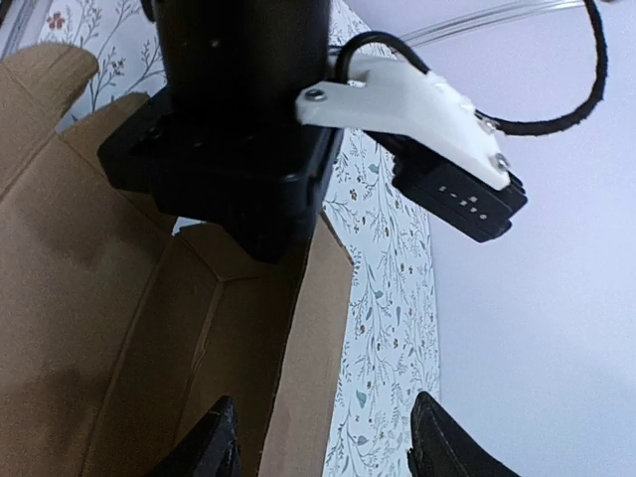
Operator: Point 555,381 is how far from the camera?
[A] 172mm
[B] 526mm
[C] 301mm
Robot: B
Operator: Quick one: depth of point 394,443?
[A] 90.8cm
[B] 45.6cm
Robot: B
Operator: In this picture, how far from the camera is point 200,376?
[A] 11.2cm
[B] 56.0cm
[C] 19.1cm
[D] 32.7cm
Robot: C
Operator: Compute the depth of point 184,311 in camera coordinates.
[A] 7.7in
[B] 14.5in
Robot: A
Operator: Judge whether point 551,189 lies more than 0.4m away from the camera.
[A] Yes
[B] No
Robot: A
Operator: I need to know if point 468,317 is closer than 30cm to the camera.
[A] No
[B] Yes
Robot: A
